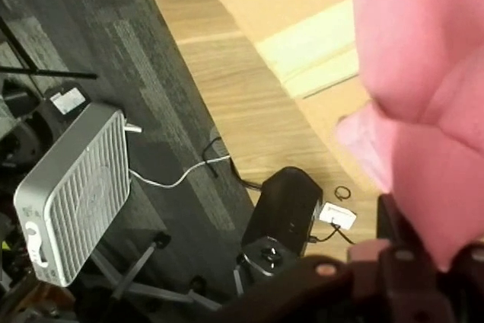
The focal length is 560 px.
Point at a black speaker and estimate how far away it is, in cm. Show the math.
Location: (284, 214)
Edges: (253, 213), (310, 234)
Size in the image = √((310 − 253)² + (234 − 213)²) = 61 px
Actual size ≈ 10.6 cm
Distance = focal length × actual size ÷ size in the image = 560 × 10.6 ÷ 61 = 97.3 cm
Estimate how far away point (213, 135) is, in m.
2.04
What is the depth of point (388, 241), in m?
0.15
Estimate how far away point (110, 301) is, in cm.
258.5
